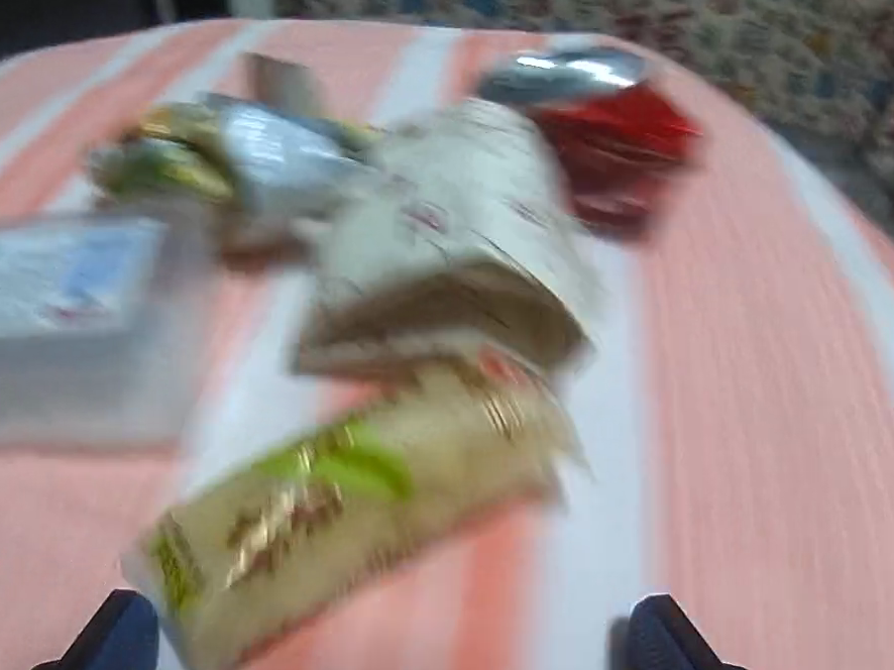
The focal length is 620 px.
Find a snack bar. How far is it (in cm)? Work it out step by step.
Location: (357, 510)
Edges: (309, 431), (392, 570)
Size in pixels = √((392 − 309)² + (570 − 431)²) = 162 px
True size ≈ 3.1 cm
Distance from the camera = focal length × true size / size in pixels = 620 × 3.1 / 162 = 11.9 cm
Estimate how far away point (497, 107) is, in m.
0.156
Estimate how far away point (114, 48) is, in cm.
32.4
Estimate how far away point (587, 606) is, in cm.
11.3
